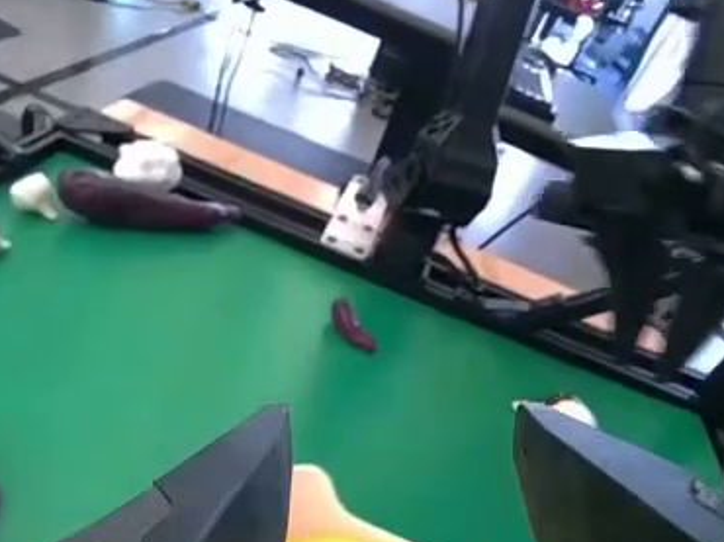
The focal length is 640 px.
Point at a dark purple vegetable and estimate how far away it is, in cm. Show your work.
Position in the image: (102, 198)
Edge pixels: (58, 188), (213, 228)
Span in pixels = √((213 − 58)² + (228 − 188)²) = 160 px
Physical span ≈ 14.0 cm
Depth = focal length × physical span / span in pixels = 640 × 14.0 / 160 = 56.0 cm
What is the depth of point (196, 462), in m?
0.081
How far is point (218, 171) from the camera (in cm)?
68.5
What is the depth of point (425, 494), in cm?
45.6
